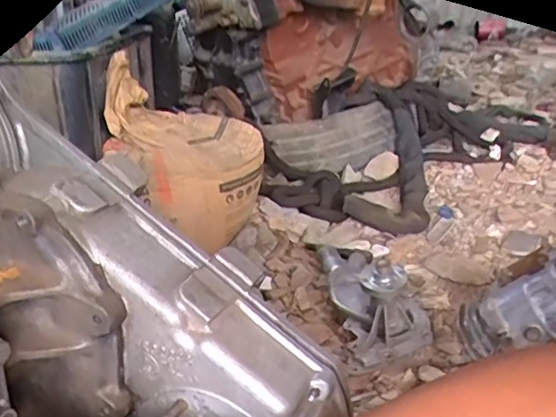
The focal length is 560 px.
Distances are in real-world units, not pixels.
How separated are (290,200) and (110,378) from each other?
0.873 metres

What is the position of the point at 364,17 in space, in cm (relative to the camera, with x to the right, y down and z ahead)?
(20.6, -45.5, 132.9)

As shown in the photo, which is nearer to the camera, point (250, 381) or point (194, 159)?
point (250, 381)

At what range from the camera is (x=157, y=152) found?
3.396 ft

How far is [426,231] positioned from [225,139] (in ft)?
1.511

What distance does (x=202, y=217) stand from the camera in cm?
103.1

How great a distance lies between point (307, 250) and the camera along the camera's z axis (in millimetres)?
1138

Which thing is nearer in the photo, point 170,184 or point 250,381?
point 250,381

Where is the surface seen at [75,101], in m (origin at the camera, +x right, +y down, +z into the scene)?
(-0.369, -0.194, 1.016)

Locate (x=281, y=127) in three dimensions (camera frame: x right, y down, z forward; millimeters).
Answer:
(8, -198, 1361)

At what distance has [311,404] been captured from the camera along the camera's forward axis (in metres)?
0.356

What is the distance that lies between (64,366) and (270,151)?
1.032 m

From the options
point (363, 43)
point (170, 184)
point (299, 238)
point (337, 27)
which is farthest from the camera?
point (363, 43)

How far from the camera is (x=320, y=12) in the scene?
4.548ft

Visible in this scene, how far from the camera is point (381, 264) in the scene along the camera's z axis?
2.799 ft

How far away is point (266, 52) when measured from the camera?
1357mm

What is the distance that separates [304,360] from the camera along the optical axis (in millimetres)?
372

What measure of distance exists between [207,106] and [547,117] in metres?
1.135

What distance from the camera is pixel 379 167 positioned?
4.545 feet

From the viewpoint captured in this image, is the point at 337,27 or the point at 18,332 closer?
the point at 18,332

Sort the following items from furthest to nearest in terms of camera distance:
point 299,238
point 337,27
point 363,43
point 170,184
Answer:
point 363,43
point 337,27
point 299,238
point 170,184

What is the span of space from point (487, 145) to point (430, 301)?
0.736m

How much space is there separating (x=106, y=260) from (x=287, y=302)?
688 millimetres
